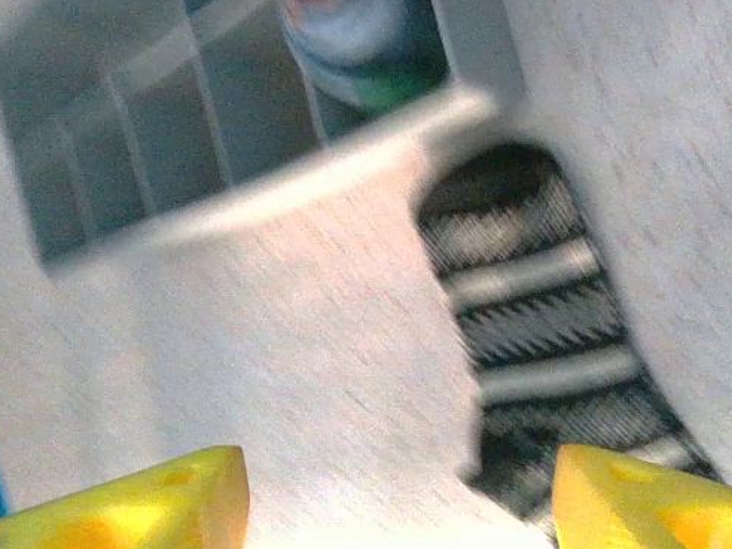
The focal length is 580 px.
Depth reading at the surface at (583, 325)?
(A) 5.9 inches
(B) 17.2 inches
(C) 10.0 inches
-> C
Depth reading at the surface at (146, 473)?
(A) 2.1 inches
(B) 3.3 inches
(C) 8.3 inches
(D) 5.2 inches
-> B
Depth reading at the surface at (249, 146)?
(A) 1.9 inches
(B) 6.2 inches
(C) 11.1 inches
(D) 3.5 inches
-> C
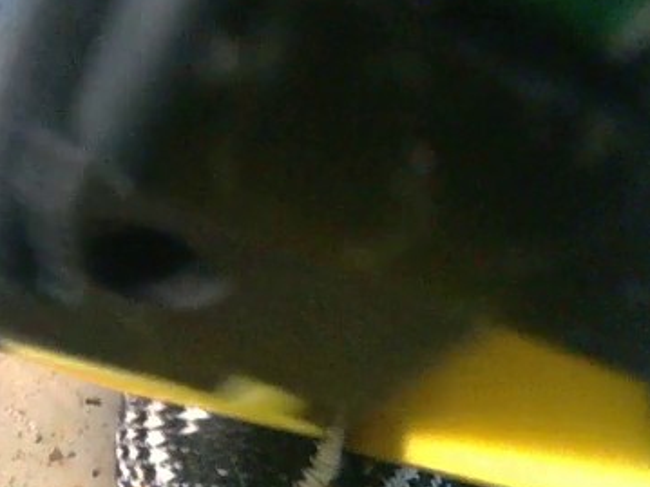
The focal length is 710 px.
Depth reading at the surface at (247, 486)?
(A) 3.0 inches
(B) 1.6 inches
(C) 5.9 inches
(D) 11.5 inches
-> A
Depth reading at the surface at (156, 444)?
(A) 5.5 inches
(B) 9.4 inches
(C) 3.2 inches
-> C
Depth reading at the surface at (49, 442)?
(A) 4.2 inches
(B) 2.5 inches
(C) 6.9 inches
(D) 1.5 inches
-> A
